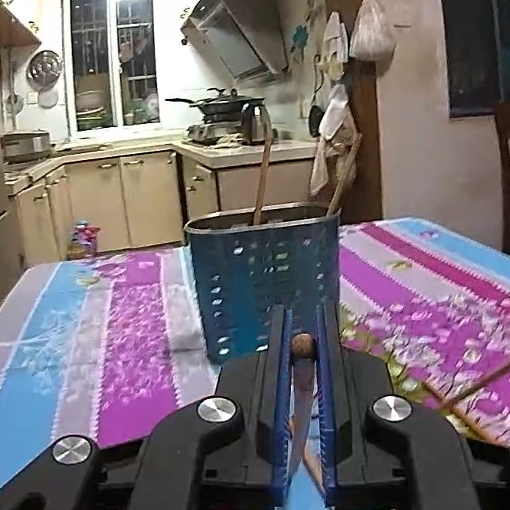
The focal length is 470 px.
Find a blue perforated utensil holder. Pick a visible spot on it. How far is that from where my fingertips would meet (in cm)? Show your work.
Where the fingertips would meet: pixel (299, 316), depth: about 13.1 cm
Blue perforated utensil holder: pixel (286, 260), depth: about 44.3 cm
Ahead = object depth - fingertip depth = 44.3 - 13.1 = 31.2 cm
Right of the fingertips: about -1.3 cm
Down from the fingertips: about 2.9 cm
Total distance = sqrt(ahead^2 + right^2 + down^2) = sqrt(31.2^2 + (-1.3)^2 + 2.9^2) = 31.4 cm
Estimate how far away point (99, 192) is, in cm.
299.5
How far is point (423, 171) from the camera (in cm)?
185.8
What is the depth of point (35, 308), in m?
0.585
